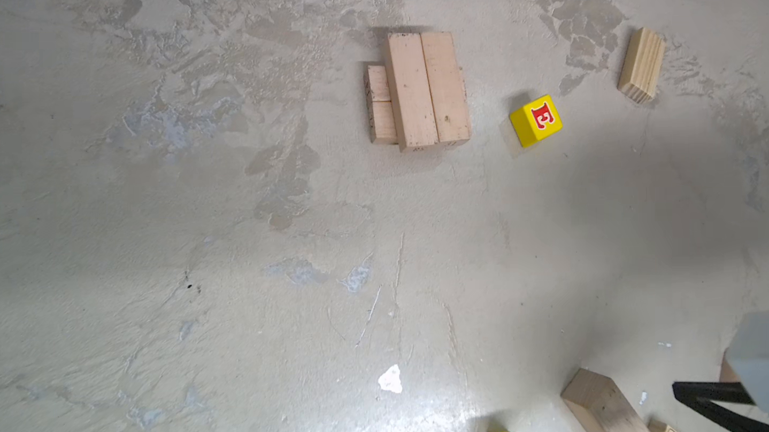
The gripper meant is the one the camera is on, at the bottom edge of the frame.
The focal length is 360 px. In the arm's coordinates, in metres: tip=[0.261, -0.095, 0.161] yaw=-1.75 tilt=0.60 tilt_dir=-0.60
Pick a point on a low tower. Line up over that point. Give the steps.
Low tower: at (424, 91)
Spot straight below the gripper: (330, 322)
Gap right in the image ~ 0.061 m
Gap up in the image ~ 0.147 m
Image right, in the arm's axes = (cos(yaw), sin(yaw)) = (cos(-1.75), sin(-1.75)) = (-0.178, -0.984)
Image up, in the arm's axes = (-sin(yaw), cos(yaw)) = (0.984, -0.178)
Move = gap right * image right + gap up * image up = 0.061 * (-0.178, -0.984) + 0.147 * (0.984, -0.178) = (0.134, -0.086) m
Target = tip + move = (0.261, -0.095) + (0.134, -0.086) = (0.395, -0.181) m
Distance to move = sqrt(0.134**2 + (-0.086)**2) = 0.159 m
Already lined up (within 0.02 m)? 0.159 >= 0.02, so no
